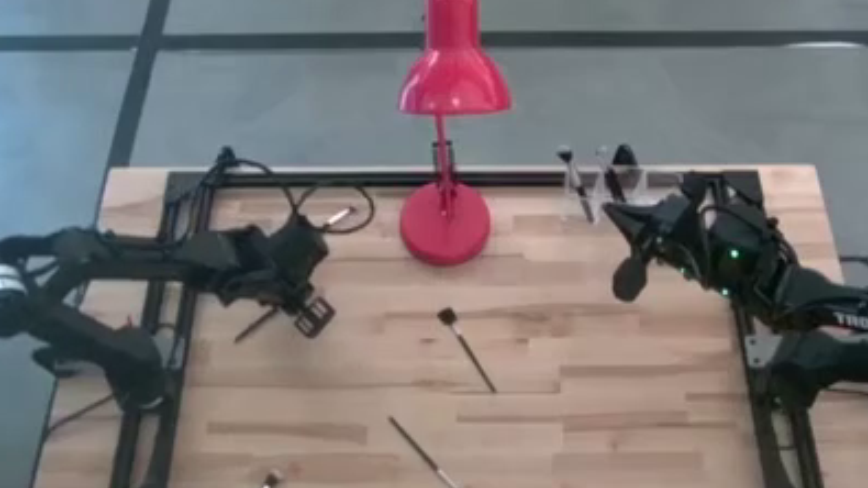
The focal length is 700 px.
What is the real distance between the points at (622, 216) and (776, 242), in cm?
20.7
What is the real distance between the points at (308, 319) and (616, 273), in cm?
43.9
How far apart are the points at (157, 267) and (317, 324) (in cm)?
28.0
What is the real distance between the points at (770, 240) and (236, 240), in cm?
63.1
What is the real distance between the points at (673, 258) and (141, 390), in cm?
71.8
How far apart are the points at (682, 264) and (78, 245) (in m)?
0.694
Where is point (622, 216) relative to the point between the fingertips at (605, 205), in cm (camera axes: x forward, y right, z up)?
-2.5, 1.8, -1.7
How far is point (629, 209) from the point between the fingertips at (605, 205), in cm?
3.6
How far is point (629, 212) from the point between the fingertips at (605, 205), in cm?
3.7
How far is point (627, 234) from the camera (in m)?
0.941
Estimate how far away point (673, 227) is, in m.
0.831
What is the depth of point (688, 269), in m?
0.880
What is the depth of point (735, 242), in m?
0.781
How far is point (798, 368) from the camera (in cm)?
89.2
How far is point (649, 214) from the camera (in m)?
0.909
